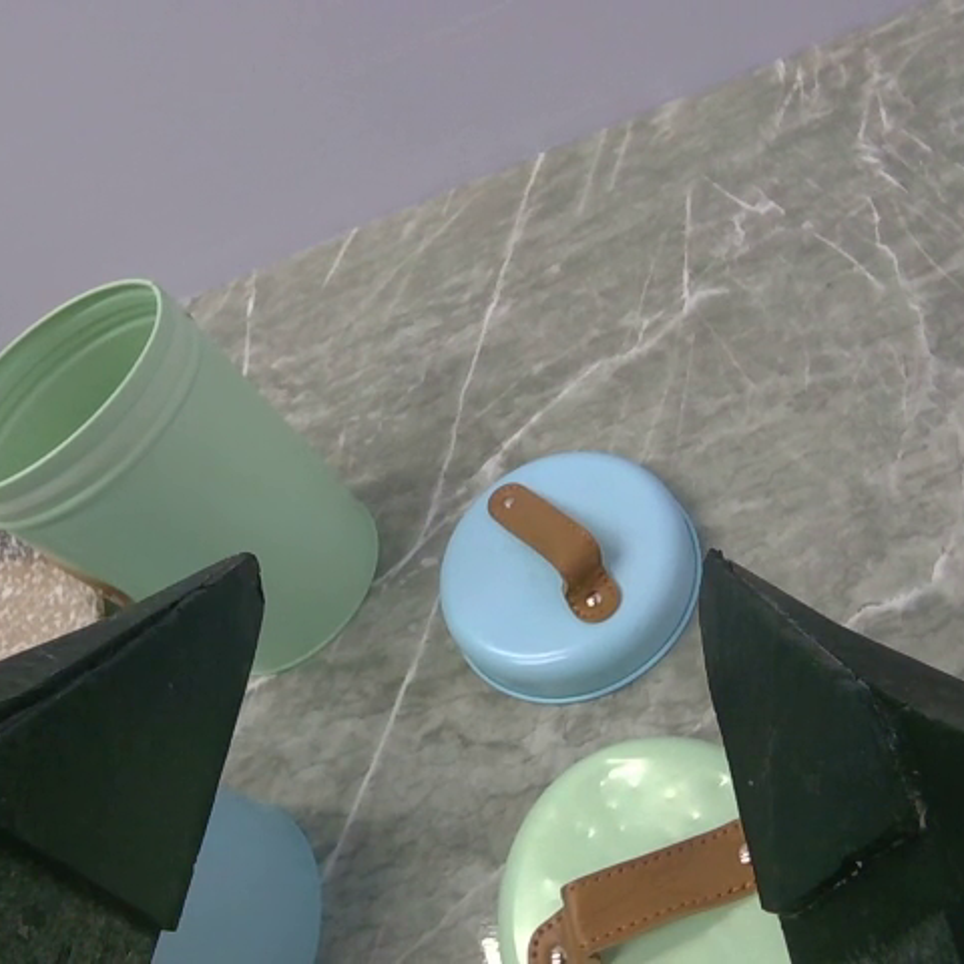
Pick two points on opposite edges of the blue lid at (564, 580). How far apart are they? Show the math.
True span ≈ 10.2 cm
Edges: (462, 649), (677, 505)
Span in pixels = √((677 − 462)² + (649 − 505)²) = 259 px
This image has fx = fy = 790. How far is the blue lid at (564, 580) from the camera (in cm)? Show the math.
Depth = focal length × true span / span in pixels = 790 × 10.2 / 259 = 31.1 cm
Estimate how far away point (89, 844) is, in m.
0.089
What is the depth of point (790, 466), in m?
0.325
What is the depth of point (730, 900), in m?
0.218
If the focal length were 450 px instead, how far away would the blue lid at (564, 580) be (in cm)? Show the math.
Depth = focal length × true span / span in pixels = 450 × 10.2 / 259 = 17.7 cm
